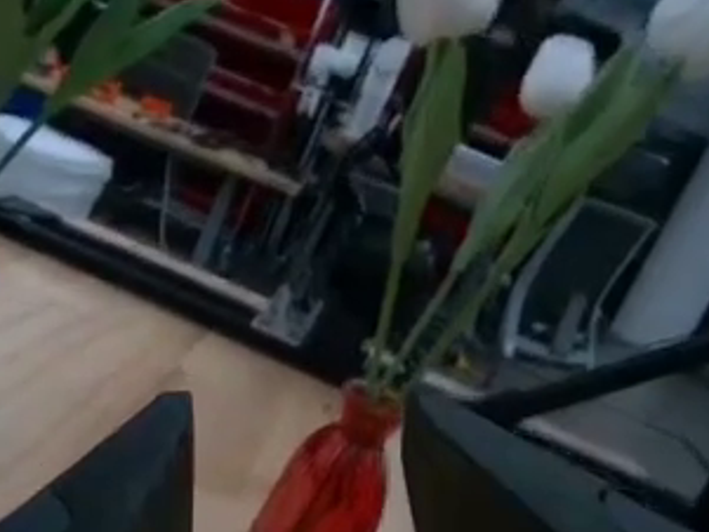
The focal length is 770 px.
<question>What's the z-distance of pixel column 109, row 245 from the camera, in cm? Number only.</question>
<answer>76.1</answer>
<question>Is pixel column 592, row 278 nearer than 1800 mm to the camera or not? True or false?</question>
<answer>false</answer>
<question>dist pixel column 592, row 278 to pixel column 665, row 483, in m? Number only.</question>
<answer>2.418</answer>
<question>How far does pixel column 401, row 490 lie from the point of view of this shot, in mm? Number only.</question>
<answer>560</answer>
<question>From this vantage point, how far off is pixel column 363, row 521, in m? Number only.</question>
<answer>0.374</answer>
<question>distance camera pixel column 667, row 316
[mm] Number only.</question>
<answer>5088</answer>
